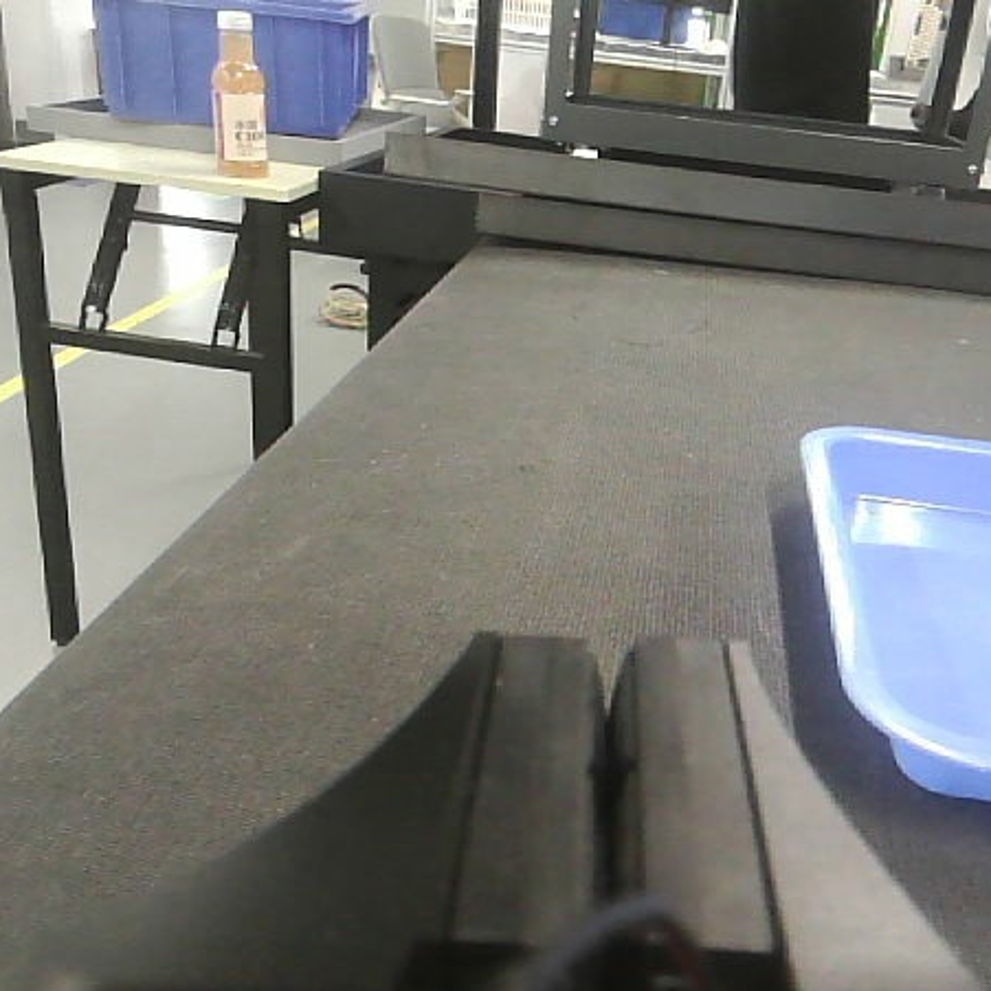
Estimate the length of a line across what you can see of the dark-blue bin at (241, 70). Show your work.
Real size ≈ 34.4 cm
Edges: (99, 70), (368, 70)
Apparent size = 368 - 99 = 269 px
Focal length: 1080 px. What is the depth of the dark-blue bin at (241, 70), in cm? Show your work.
Depth = focal length * real size / apparent size = 1080 * 34.4 / 269 = 138.1 cm
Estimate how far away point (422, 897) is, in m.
0.07
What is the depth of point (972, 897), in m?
0.30
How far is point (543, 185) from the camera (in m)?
0.99
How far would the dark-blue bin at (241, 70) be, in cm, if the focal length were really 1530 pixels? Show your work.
Depth = focal length * real size / apparent size = 1530 * 34.4 / 269 = 195.7 cm
